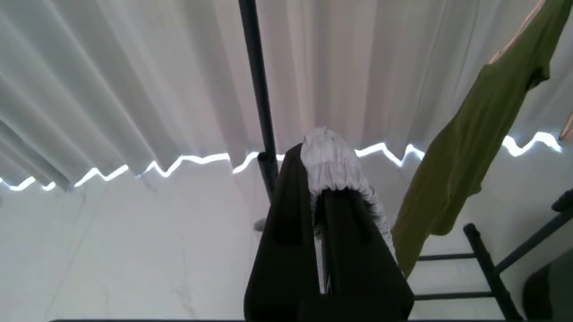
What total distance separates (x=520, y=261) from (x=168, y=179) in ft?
4.938

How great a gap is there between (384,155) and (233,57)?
84.1cm

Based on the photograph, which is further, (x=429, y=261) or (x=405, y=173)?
(x=405, y=173)

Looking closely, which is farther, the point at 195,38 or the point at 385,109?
the point at 385,109

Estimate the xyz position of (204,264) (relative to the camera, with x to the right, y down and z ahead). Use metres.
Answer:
(-0.316, 0.400, 1.151)

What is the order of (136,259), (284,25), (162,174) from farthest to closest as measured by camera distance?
(162,174), (136,259), (284,25)

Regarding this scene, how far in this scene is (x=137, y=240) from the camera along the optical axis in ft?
4.077

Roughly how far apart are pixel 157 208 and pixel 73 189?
19.57 inches

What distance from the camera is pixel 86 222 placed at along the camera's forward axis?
4.334 feet

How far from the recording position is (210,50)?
3.508ft

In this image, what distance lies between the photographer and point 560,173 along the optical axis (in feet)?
4.221

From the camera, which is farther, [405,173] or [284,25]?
[405,173]

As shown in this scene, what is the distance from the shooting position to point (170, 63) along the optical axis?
1101mm

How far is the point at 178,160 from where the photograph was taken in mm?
1508

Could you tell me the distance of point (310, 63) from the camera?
1091 millimetres

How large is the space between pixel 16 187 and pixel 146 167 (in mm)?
693

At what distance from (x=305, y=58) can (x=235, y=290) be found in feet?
2.960

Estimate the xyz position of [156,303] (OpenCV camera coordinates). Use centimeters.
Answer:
(-47.4, 51.9, 106.9)

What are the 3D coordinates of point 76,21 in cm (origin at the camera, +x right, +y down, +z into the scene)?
(-69.2, -47.7, 95.7)

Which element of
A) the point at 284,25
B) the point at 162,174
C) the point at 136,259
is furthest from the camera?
the point at 162,174

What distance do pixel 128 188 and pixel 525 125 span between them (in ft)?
6.362

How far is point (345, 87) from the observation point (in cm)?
118.1

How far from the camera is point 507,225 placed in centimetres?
114.3
